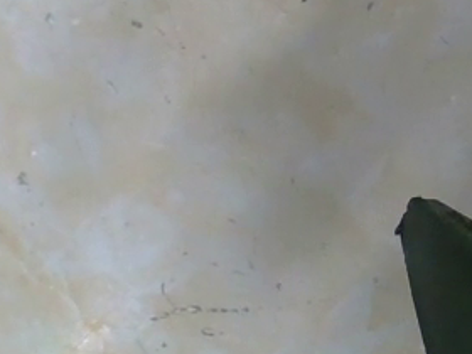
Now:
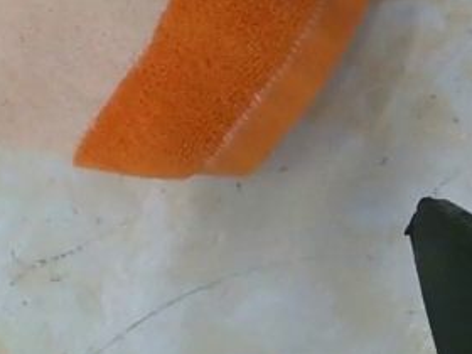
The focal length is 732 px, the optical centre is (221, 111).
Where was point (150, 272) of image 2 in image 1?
out of view
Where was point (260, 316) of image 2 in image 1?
out of view
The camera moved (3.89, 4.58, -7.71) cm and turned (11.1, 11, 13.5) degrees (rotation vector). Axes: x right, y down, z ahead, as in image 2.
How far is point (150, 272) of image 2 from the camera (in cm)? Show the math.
Same point in image 1: out of view, so can't triangulate
Estimated depth ≈ 26.6 cm
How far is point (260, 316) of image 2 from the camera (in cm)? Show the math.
Same point in image 1: out of view, so can't triangulate
Estimated depth ≈ 26.1 cm
